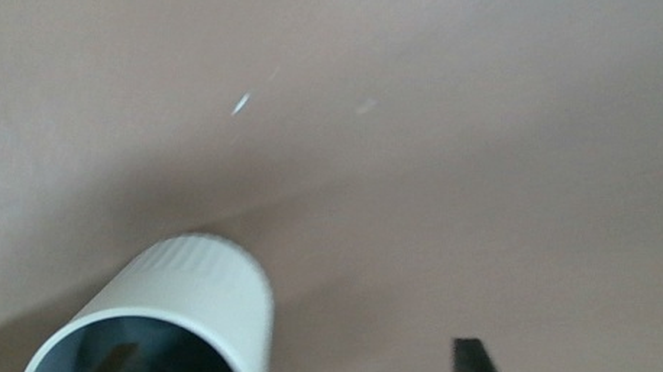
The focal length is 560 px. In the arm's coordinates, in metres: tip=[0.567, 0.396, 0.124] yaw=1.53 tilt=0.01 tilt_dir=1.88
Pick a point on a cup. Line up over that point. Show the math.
Cup: at (193, 298)
Where the gripper would land: (310, 240)
Gap right in the picture ≈ -0.040 m
Gap up in the picture ≈ 0.003 m
Picture right, in the arm's axes = (cos(yaw), sin(yaw)) = (cos(1.53), sin(1.53)) = (0.041, 0.999)
Picture up, in the arm's axes = (-sin(yaw), cos(yaw)) = (-0.999, 0.041)
Move = gap right × picture right + gap up × picture up = -0.040 × (0.041, 0.999) + 0.003 × (-0.999, 0.041) = (-0.005, -0.040) m
New position = tip + move = (0.567, 0.396) + (-0.005, -0.040) = (0.562, 0.356) m
Distance to move = √((-0.005)² + (-0.040)²) = 0.040 m
Lined up to begin with (within 0.02 m)? 0.040 ≥ 0.02, so no
